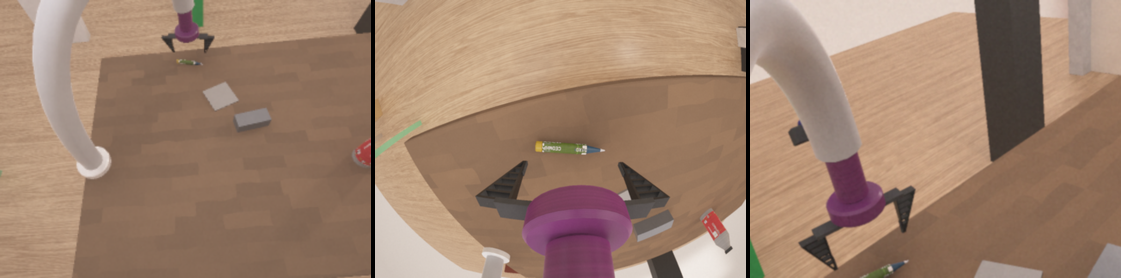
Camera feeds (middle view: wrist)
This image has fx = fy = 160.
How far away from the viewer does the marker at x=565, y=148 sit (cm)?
About 20 cm
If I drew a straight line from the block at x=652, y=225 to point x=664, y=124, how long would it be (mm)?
About 241 mm
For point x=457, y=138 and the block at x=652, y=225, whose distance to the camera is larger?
The block at x=652, y=225
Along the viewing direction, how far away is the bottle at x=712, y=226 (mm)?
About 286 mm
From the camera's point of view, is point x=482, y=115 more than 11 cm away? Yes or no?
Yes
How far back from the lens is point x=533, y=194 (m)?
About 0.25 m
